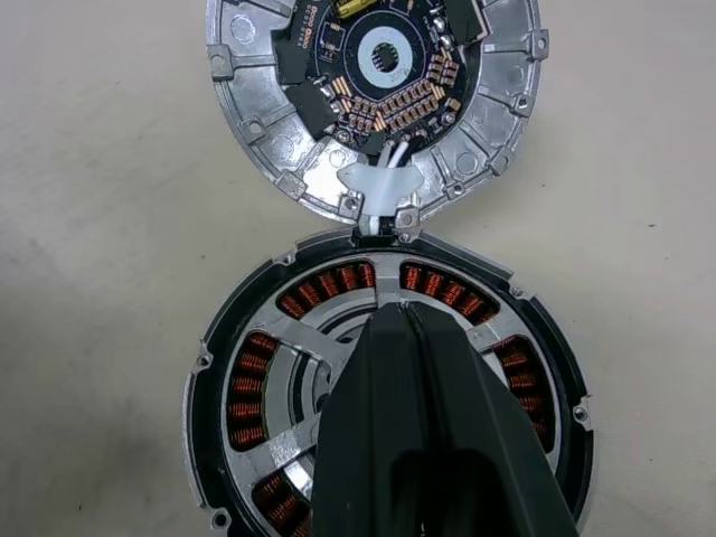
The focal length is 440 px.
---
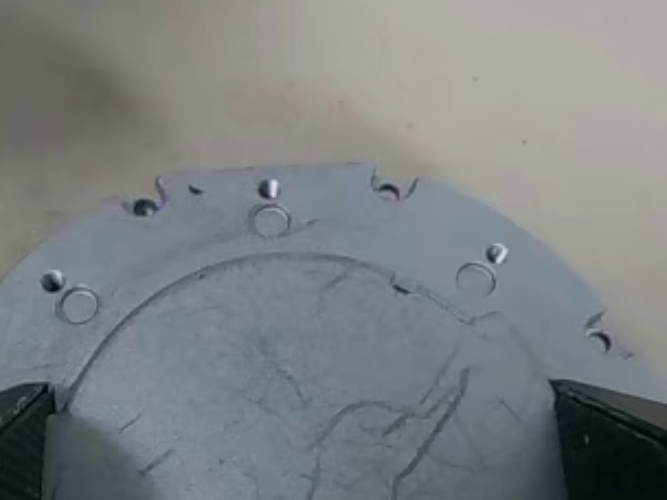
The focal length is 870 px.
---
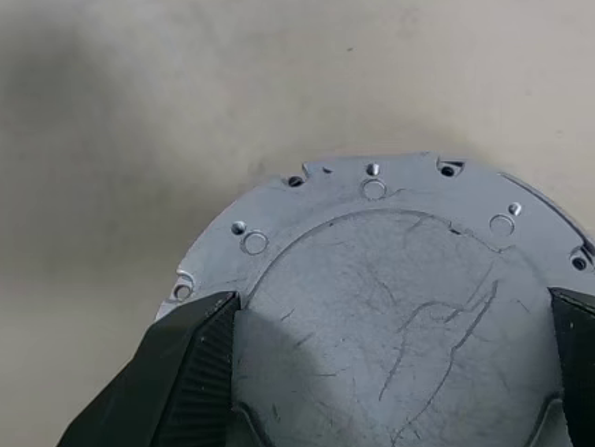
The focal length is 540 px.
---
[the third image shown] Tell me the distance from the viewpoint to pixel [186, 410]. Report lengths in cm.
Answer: 6.9
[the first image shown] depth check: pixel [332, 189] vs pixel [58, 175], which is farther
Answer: pixel [58, 175]
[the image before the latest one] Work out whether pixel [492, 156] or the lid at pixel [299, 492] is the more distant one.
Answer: pixel [492, 156]
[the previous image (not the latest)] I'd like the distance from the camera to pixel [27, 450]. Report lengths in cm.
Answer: 8.4
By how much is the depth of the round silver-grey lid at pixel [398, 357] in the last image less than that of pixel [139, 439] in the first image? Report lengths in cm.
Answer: 2.5
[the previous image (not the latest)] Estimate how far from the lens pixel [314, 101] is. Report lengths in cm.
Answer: 16.5
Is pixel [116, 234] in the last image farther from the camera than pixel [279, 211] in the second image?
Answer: yes
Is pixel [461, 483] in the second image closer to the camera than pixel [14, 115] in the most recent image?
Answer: yes
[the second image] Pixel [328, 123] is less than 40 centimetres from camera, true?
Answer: yes
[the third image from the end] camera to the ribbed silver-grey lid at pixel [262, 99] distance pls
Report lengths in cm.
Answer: 10.7
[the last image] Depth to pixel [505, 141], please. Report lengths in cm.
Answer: 15.3
